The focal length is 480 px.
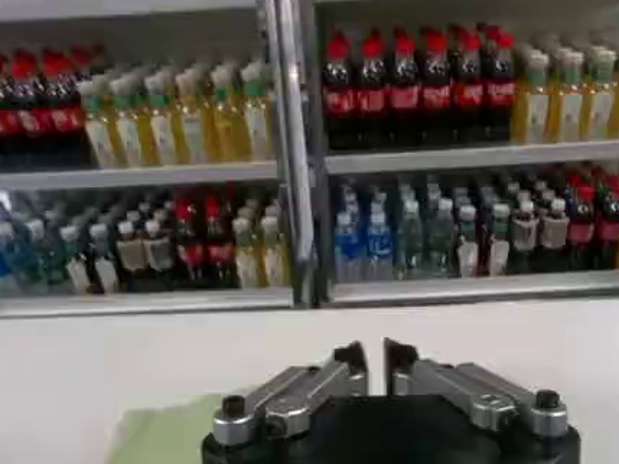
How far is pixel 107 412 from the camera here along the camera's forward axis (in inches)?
13.86

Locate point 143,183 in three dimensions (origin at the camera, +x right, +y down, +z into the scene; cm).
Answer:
(-37.8, -10.9, 115.3)

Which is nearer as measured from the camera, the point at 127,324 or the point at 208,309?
the point at 127,324

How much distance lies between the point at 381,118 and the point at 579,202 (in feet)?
1.703

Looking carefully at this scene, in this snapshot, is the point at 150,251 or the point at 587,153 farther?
the point at 150,251

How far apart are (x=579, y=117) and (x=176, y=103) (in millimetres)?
913

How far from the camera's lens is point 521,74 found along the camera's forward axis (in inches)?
40.95

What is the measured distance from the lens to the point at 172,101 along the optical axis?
1.130m

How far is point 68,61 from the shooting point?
118.4cm

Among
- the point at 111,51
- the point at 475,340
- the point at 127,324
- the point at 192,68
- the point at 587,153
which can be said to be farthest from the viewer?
the point at 111,51

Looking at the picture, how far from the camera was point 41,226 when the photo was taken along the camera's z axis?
1.251 meters

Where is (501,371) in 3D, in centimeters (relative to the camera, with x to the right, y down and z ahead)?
(14.4, 10.4, 34.0)

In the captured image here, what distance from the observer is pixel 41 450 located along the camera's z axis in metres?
0.328

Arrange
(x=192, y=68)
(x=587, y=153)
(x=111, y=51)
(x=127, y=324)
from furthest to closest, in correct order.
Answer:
1. (x=111, y=51)
2. (x=192, y=68)
3. (x=587, y=153)
4. (x=127, y=324)

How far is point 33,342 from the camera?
44.3cm

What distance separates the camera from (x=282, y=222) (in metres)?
1.187

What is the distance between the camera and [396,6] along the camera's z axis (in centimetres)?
122.7

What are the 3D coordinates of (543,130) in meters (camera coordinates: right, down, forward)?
(0.535, -0.234, 1.050)

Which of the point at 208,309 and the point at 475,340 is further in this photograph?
the point at 208,309

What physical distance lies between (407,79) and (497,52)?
201 mm

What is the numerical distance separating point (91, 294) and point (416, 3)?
44.03 inches

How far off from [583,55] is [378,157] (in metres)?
0.506

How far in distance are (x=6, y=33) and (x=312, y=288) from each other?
3.498ft
